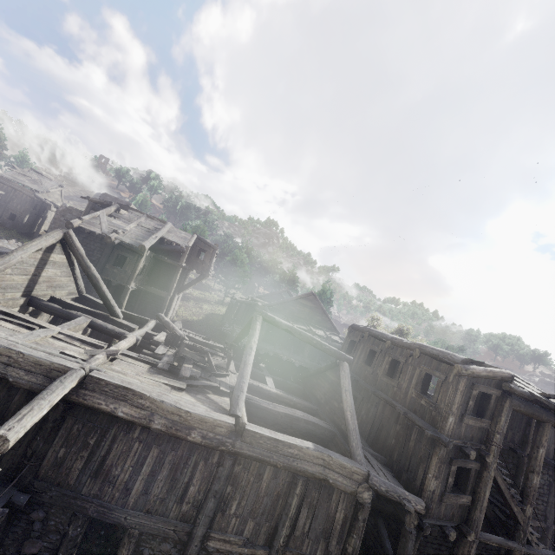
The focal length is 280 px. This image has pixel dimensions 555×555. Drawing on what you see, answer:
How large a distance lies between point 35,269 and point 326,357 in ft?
86.4

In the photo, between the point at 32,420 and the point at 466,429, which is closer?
the point at 32,420

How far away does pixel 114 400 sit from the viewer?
25.2 ft

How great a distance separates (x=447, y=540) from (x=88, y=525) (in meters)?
14.7

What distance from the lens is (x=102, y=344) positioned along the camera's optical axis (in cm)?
1000

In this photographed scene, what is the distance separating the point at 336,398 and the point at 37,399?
1055 cm

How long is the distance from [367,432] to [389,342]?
178 inches

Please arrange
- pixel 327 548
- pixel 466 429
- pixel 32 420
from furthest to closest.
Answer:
pixel 466 429 > pixel 327 548 > pixel 32 420

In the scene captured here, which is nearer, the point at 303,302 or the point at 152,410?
the point at 152,410

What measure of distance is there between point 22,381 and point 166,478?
464 centimetres

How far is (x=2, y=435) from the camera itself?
5.20m

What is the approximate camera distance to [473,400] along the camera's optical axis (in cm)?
1047

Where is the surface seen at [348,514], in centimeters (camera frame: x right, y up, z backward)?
(224, -751, -879)

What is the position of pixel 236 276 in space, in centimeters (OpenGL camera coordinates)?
(-659, 21, -4438)

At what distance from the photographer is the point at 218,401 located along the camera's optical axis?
9695 millimetres

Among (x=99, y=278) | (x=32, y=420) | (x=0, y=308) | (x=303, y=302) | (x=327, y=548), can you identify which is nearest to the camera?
(x=32, y=420)

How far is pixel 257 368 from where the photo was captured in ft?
55.8

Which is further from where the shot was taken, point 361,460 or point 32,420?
point 361,460

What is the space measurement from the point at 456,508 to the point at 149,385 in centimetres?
1185

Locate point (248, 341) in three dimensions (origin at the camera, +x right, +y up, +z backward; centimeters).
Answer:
(-122, -268, -1165)

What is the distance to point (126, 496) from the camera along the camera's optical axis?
760 cm

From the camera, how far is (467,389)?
1051 cm

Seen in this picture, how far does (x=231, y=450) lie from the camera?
8.17 meters
